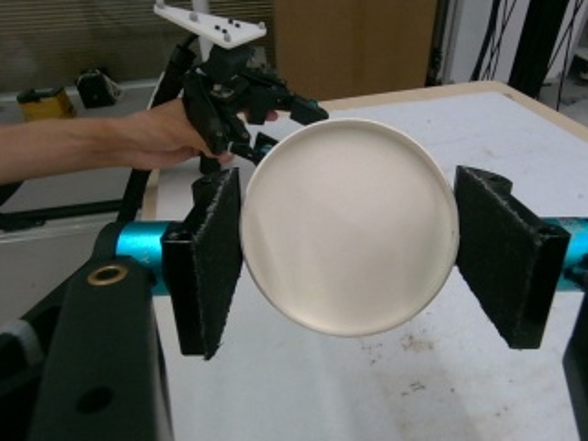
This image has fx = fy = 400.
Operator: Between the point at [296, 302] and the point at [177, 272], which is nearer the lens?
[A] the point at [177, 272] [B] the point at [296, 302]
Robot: A
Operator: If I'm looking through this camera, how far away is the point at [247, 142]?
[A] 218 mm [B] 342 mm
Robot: B
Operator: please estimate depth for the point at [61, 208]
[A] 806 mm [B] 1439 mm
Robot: B
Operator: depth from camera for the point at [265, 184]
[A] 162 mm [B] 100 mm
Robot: B
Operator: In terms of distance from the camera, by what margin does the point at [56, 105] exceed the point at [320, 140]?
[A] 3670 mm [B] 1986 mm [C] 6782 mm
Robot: B
